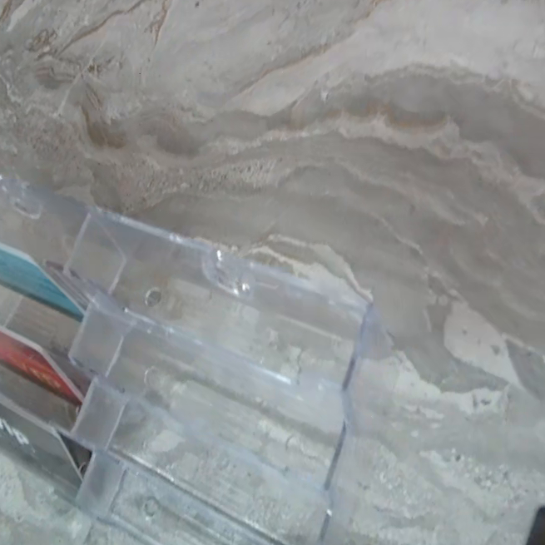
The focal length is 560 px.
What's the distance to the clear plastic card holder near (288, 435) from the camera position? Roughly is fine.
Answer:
about 0.24 m
